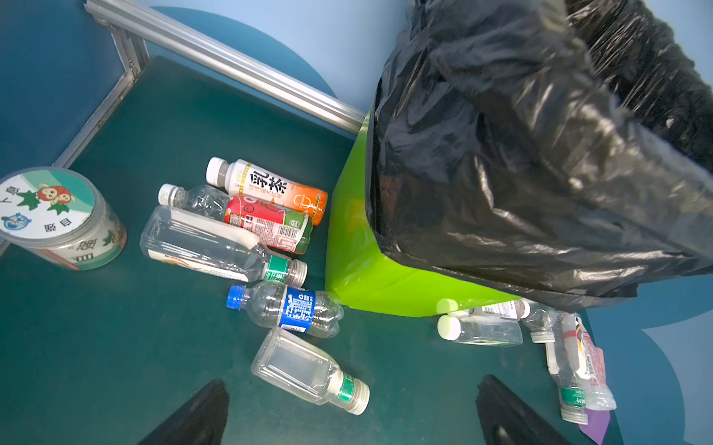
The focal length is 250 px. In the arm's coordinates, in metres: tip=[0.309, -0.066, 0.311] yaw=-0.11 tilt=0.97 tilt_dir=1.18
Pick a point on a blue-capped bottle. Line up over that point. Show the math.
Blue-capped bottle: at (288, 308)
Going straight down, the gripper lands at: (271, 378)
Offset right in the image: about 0.011 m
Offset up in the image: about 0.077 m
Image right, in the arm's axes = (cos(yaw), sin(yaw)) = (cos(-0.11), sin(-0.11)) = (0.994, -0.110)
Image up, in the arm's axes = (-sin(yaw), cos(yaw)) = (0.110, 0.994)
Move = offset right * image right + offset up * image up = 0.011 * (0.994, -0.110) + 0.077 * (0.110, 0.994) = (0.019, 0.075) m
Goal = tip + move = (0.309, -0.066) + (0.019, 0.075) = (0.328, 0.009) m
Distance to move = sqrt(0.019^2 + 0.075^2) = 0.077 m
Lined up before moving (within 0.02 m)? 0.077 >= 0.02, so no
